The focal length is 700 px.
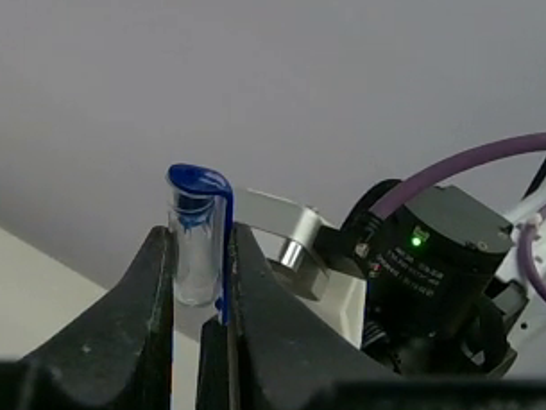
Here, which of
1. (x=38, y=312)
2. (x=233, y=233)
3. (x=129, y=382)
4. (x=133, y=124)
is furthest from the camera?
(x=133, y=124)

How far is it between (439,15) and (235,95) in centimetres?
25.5

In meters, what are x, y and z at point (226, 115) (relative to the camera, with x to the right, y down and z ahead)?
(-0.059, -0.112, 0.870)

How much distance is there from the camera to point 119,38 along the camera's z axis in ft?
2.805

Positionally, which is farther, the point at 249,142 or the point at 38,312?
the point at 249,142

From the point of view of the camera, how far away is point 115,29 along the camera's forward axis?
2.794 ft

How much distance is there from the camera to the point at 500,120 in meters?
0.834

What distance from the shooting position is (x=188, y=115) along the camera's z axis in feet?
2.870

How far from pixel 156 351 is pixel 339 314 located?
18.4 cm

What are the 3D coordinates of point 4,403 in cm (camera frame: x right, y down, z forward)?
(-1.5, 1.1, 3.9)

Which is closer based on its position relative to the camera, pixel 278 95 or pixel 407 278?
pixel 407 278

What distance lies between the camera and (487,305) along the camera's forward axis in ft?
1.277

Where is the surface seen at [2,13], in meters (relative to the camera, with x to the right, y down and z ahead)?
(-0.349, -0.247, 0.862)

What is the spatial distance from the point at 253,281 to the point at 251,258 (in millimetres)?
12

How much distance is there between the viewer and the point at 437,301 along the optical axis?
1.068ft

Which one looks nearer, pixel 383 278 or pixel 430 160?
pixel 383 278

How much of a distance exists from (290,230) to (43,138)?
0.732m

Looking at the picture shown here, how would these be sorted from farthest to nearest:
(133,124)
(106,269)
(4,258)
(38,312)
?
(106,269)
(133,124)
(4,258)
(38,312)

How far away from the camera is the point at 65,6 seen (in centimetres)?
85.0

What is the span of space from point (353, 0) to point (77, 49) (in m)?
0.348

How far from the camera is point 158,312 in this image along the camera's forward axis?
100 mm

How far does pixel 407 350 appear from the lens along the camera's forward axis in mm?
344

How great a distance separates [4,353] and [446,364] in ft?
1.582
